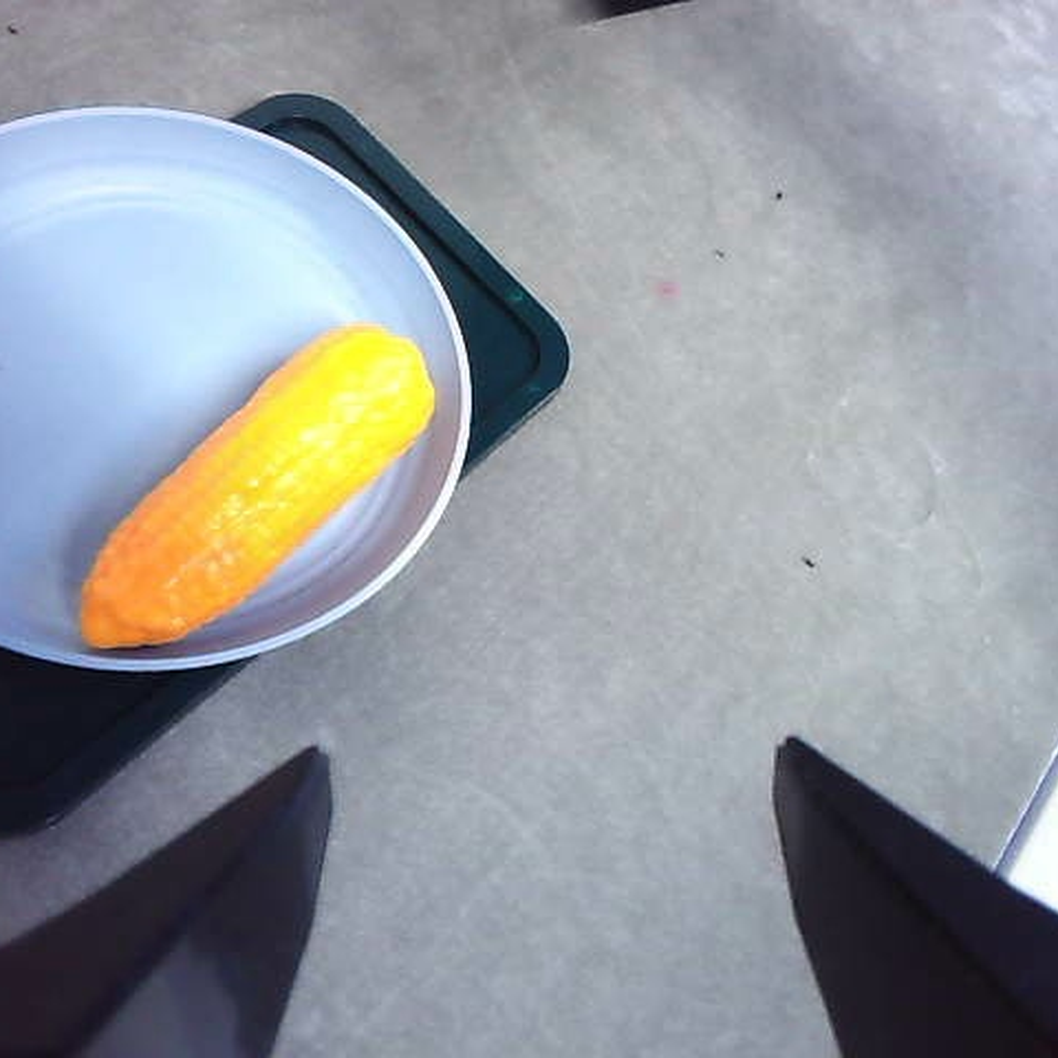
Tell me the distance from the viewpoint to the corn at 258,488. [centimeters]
29.2 centimeters
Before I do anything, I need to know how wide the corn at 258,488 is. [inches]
1.6 inches
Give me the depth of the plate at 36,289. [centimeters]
33.4 centimeters
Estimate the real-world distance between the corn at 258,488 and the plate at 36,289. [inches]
4.6 inches
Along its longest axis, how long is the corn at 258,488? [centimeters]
13.4 centimeters
